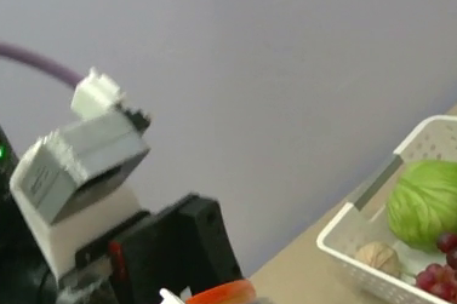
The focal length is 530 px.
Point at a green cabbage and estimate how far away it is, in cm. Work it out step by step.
Location: (438, 198)
Edges: (435, 160), (435, 240)
Apparent size = 240 − 160 = 80 px
Actual size ≈ 8.4 cm
Distance = focal length × actual size ÷ apparent size = 530 × 8.4 ÷ 80 = 55.6 cm
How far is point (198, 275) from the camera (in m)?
0.274
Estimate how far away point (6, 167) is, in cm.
26.6
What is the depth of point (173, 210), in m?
0.268
